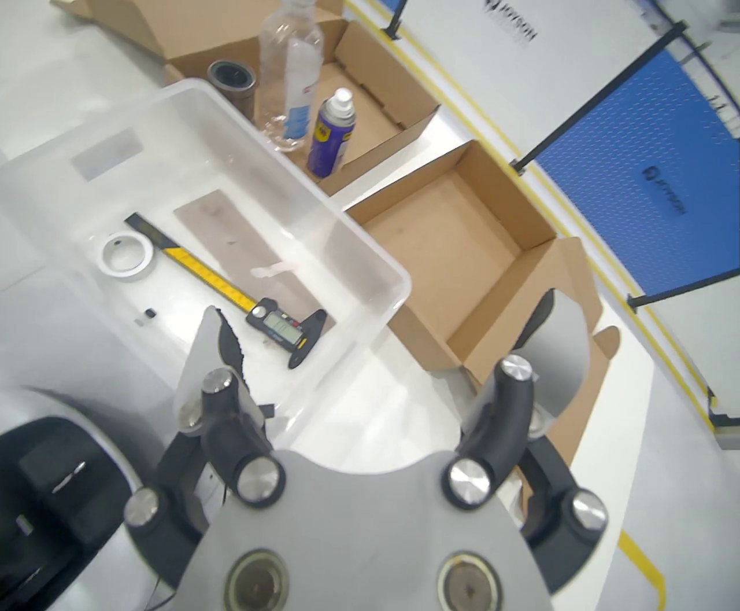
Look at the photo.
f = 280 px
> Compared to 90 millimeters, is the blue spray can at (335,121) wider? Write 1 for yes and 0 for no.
0
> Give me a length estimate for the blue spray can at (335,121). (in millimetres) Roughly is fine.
around 114 millimeters
